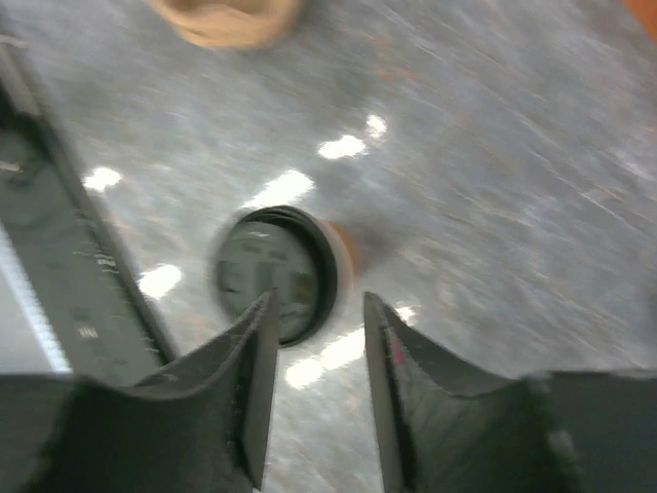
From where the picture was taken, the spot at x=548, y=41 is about 27.4 cm away.
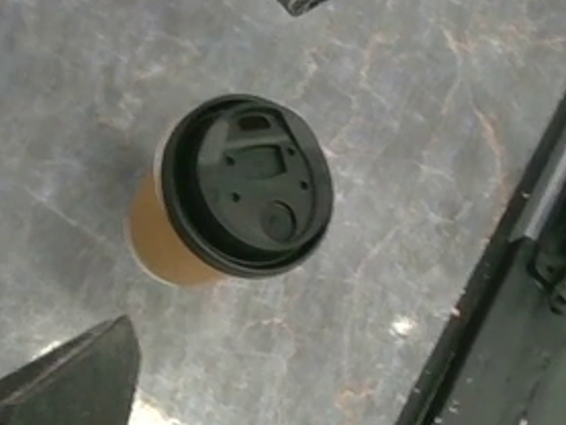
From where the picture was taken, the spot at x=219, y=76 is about 51.2 cm away.
